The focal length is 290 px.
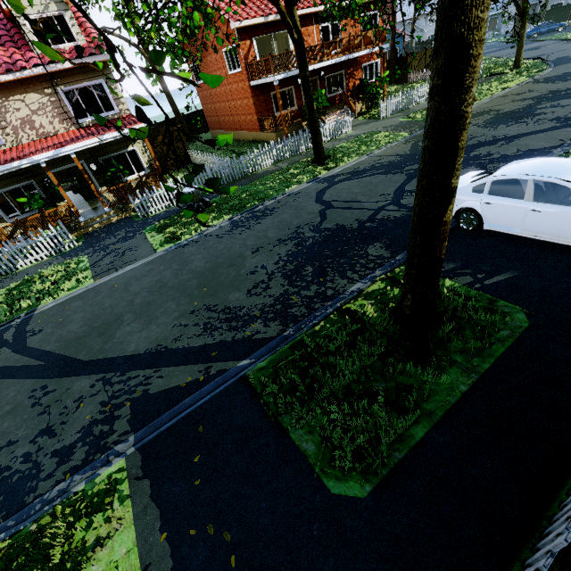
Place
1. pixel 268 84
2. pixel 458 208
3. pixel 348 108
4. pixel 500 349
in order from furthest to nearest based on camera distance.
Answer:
pixel 348 108 > pixel 268 84 > pixel 458 208 > pixel 500 349

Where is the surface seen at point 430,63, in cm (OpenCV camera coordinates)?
(1486, -2273, 2927)

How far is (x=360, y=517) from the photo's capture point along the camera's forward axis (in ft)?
10.9

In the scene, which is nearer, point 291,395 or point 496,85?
point 291,395

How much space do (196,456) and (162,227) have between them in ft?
33.4

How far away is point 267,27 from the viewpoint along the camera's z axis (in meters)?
18.2

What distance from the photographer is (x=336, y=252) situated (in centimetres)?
806

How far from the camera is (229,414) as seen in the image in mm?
4828

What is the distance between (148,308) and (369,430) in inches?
253

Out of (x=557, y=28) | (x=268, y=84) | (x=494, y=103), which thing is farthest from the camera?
(x=557, y=28)

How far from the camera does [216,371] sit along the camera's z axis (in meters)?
5.67

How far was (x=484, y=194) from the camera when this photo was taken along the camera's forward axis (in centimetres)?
676

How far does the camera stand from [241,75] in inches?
753

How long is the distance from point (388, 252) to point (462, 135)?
4420 mm

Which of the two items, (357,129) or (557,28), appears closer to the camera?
(357,129)

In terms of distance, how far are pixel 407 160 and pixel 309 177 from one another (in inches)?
172

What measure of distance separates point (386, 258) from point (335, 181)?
20.8 ft

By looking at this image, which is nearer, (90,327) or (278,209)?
(90,327)

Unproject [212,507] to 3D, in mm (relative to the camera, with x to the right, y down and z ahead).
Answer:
(-959, 2924, 3766)

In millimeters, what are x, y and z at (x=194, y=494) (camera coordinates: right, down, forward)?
(-1262, 2888, 3941)

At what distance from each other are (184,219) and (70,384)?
8.10m

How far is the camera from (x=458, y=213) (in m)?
7.43

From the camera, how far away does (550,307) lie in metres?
5.01
